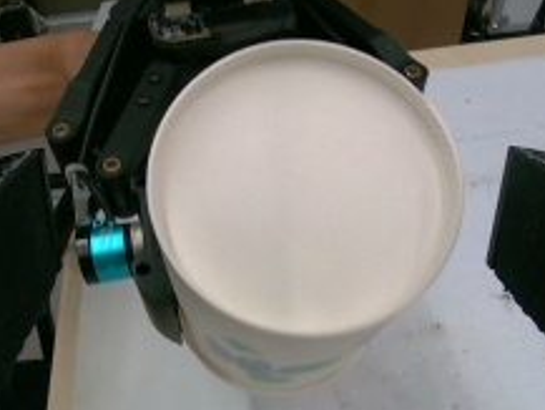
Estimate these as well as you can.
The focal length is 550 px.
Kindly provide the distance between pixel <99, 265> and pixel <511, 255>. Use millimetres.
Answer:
My estimate is 95 millimeters.
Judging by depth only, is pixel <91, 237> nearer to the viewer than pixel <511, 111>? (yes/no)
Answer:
Yes.
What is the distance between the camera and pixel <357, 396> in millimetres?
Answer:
That's 288 millimeters.
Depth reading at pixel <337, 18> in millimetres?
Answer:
About 174 millimeters.
